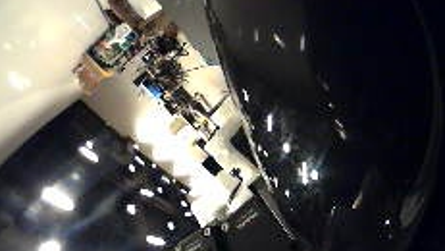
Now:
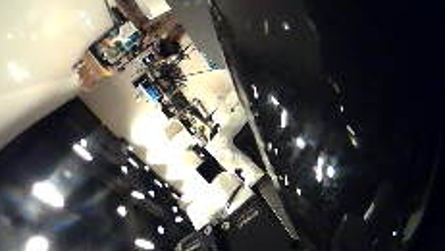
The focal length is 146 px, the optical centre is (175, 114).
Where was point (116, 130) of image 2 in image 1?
[121, 129]
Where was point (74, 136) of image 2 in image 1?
[79, 138]
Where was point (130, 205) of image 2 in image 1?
[139, 203]
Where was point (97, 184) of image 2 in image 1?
[105, 185]
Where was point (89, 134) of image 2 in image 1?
[94, 135]
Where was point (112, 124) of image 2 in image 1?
[116, 124]
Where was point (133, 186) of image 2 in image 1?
[141, 184]
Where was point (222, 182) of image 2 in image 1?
[223, 180]
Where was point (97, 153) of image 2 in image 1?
[103, 154]
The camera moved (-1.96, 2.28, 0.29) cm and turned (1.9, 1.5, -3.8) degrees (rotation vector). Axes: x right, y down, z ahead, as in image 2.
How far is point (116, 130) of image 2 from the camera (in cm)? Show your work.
Same point in image 1: (121, 129)
Lens distortion: small
With the camera's turn undone = (121, 129) rotated by (-1.9, -1.5, 3.8) degrees = (115, 130)
Shift in x = 115 - 116 = -1 px, too small to triangulate
Depth by eye ≈ 579.2 cm
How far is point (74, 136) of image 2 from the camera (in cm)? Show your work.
Same point in image 1: (79, 138)
Lens distortion: too large to triangulate
Depth by eye ≈ 388.4 cm
